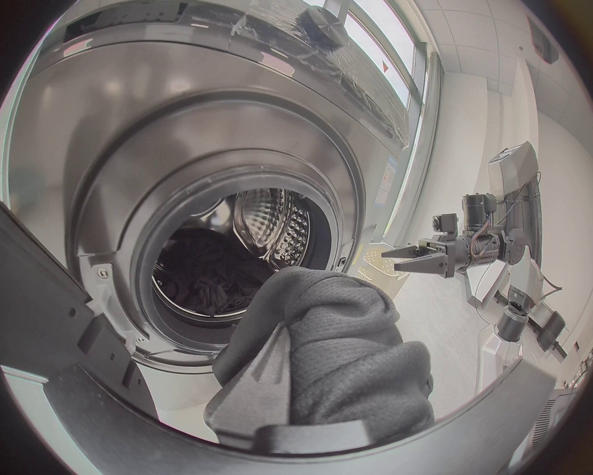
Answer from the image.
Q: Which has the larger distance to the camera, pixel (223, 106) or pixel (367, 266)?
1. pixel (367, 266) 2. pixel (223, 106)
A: 1.
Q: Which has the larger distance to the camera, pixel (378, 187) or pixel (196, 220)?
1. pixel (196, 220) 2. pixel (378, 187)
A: 1.
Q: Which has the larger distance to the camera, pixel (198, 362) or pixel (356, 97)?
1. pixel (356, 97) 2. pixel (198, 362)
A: 2.
